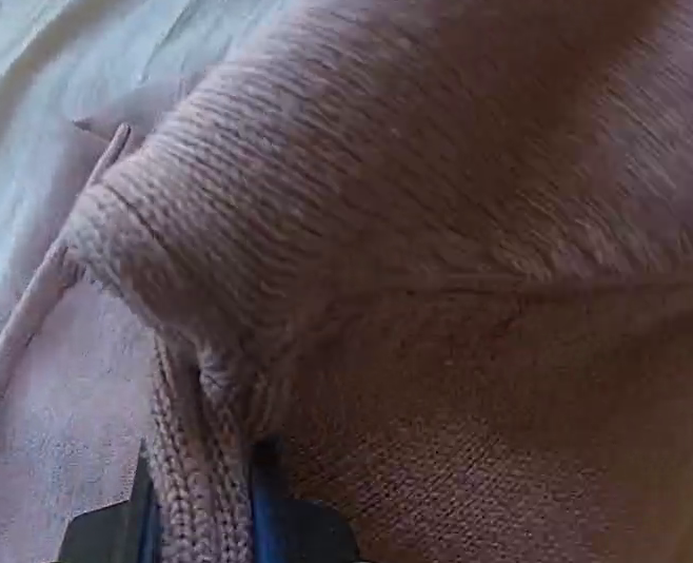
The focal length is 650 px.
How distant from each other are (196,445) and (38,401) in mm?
200

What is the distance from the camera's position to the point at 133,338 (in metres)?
0.275

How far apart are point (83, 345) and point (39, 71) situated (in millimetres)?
198

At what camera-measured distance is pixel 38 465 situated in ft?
0.888

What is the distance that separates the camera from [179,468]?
0.101 metres

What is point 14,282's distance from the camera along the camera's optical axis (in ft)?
1.013

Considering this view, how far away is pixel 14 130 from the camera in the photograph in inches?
14.00

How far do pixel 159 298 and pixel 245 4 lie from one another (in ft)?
0.884

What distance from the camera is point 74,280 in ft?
0.944

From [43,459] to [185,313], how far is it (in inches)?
8.49

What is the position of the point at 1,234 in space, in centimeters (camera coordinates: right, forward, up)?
(-20.3, 34.3, 2.9)

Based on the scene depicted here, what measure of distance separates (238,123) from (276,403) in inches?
1.91

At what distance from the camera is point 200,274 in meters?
0.103

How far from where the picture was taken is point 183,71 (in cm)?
32.0

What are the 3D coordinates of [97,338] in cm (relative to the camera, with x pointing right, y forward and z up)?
(-11.2, 27.7, -2.6)

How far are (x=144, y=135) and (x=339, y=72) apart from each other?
0.230 meters

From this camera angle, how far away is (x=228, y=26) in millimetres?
322

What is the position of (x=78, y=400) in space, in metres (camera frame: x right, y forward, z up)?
(-0.117, 0.264, -0.053)

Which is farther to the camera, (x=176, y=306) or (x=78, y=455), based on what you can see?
(x=78, y=455)
